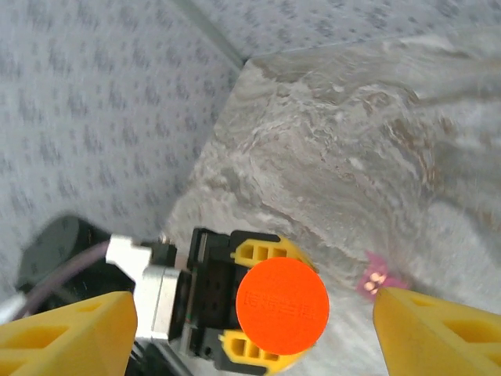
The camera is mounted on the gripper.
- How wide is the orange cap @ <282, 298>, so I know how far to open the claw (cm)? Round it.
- about 5 cm
